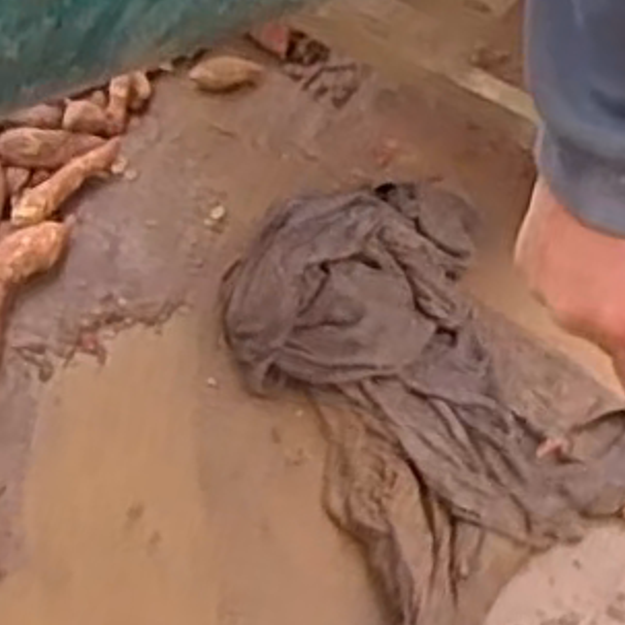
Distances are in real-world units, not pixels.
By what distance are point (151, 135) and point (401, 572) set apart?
0.797 metres

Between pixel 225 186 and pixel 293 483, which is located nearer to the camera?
pixel 293 483

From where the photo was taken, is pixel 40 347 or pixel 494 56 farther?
pixel 494 56

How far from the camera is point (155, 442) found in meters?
1.481

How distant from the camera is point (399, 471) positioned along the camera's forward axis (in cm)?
140.3

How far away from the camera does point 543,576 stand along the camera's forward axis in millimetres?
1371

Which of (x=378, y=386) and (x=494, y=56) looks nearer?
(x=378, y=386)

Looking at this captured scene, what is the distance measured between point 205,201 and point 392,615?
0.678 m

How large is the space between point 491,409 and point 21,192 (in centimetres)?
68.6

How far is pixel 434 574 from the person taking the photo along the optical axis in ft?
4.312

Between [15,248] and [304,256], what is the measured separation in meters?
0.396

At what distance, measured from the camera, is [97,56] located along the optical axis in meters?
0.838

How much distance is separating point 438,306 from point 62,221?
533mm

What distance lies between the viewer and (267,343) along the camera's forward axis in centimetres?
151.1

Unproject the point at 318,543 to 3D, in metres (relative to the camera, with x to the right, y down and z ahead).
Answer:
(0.007, 0.258, 1.396)

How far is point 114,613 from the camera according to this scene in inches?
53.22

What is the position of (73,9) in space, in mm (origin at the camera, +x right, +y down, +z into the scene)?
(-146, -184, 768)

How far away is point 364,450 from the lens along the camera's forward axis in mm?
1438

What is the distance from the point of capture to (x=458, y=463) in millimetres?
1435

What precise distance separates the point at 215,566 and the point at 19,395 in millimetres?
340

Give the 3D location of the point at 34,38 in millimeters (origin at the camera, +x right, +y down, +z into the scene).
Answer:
(-168, -165, 757)
